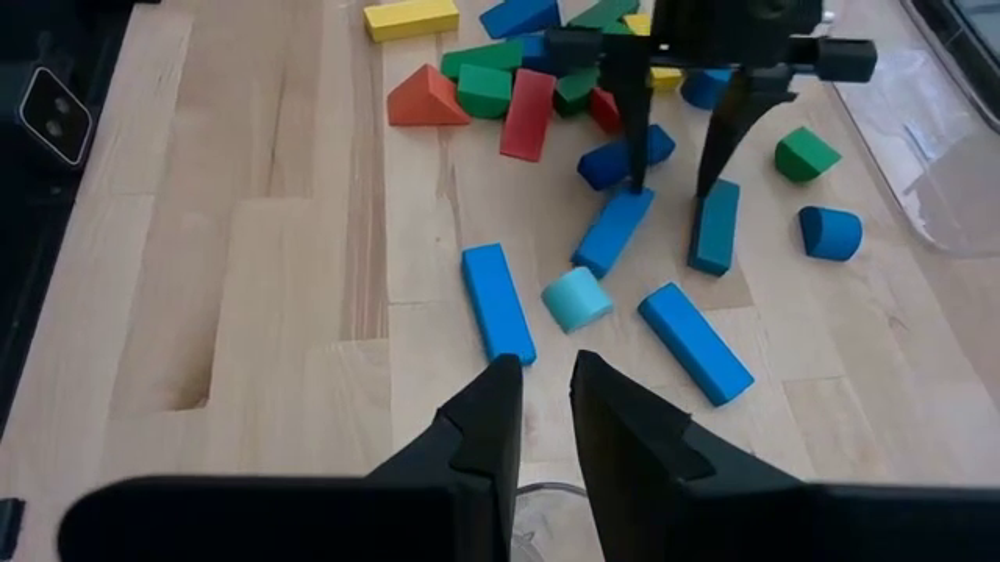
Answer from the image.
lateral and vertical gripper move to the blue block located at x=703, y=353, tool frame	Right by 10.5 cm, down by 8.7 cm.
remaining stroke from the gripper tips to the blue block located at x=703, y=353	16.8 cm.
